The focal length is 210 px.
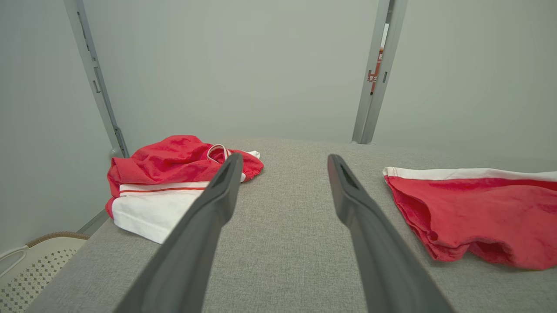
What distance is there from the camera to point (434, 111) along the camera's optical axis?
72.3 cm

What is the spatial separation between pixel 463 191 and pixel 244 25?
0.691 m

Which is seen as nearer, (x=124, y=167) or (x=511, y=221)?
(x=511, y=221)

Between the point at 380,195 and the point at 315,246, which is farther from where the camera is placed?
the point at 380,195

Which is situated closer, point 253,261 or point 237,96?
point 253,261

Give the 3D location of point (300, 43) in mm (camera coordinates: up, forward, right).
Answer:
(338, 669, 73)

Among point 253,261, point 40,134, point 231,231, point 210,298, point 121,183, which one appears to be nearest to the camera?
point 210,298

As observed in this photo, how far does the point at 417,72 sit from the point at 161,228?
806 millimetres

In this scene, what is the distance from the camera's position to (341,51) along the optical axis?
668mm

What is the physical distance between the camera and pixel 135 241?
0.251 metres

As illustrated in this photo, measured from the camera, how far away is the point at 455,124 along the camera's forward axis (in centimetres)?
73.7

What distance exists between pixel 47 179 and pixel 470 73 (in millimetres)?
1234

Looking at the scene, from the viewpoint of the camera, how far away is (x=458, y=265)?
8.81 inches

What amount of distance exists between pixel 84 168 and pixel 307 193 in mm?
644

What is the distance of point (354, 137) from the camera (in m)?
0.798

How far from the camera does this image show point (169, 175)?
0.308 meters

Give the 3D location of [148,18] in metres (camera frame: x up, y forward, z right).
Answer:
(0.427, 0.671, -0.419)

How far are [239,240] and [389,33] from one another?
718 mm

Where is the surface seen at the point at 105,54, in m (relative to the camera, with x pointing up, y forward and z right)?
(0.341, 0.736, -0.616)

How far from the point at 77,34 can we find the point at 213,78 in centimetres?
36.9

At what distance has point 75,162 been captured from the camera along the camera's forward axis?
1.820 ft

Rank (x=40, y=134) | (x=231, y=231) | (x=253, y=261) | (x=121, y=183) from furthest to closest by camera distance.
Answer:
1. (x=40, y=134)
2. (x=121, y=183)
3. (x=231, y=231)
4. (x=253, y=261)

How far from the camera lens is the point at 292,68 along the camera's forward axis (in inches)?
27.83
